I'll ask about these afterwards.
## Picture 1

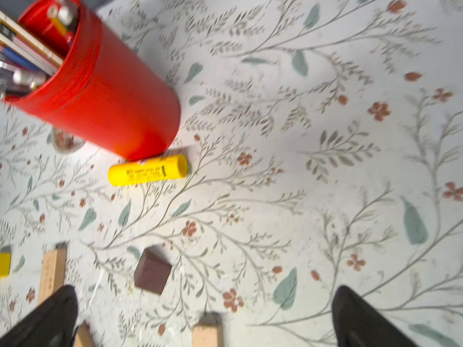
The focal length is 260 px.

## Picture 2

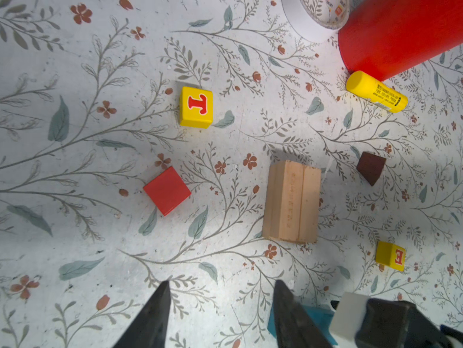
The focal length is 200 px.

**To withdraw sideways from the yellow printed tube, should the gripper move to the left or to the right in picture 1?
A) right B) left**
A

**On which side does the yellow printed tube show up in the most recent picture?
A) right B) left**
A

